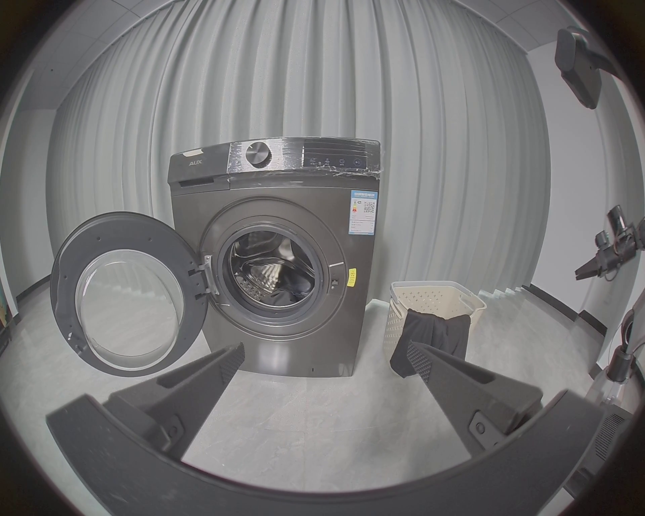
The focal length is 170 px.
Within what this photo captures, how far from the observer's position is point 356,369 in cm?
69.6

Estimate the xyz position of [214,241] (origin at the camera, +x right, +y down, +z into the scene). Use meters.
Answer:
(-0.316, -0.047, 0.462)

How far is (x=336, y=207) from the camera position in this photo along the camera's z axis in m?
0.422

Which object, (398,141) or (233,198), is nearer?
(233,198)

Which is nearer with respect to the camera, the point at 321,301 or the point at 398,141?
the point at 321,301

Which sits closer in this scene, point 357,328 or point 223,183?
point 223,183

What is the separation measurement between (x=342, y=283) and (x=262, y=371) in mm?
529

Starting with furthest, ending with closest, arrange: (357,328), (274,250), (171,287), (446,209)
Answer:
(446,209), (274,250), (357,328), (171,287)

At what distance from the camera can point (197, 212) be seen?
1.390 feet

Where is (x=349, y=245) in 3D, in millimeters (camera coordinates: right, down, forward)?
(72, -32, 454)

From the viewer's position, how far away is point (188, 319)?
0.426 metres

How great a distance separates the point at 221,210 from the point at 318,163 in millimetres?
286

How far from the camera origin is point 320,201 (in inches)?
16.43

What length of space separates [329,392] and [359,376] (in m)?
0.150

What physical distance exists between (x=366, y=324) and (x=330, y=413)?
567mm

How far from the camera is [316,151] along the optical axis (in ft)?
1.235

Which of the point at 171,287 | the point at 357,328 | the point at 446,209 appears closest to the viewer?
the point at 171,287

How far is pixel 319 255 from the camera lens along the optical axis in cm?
47.5

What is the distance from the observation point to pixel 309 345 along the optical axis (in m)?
0.571

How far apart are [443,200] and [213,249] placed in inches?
50.51

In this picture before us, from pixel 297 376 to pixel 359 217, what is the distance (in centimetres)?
66.5

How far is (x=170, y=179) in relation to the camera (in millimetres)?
377

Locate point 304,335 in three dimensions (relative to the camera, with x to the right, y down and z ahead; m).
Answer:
(-0.060, 0.266, 0.557)
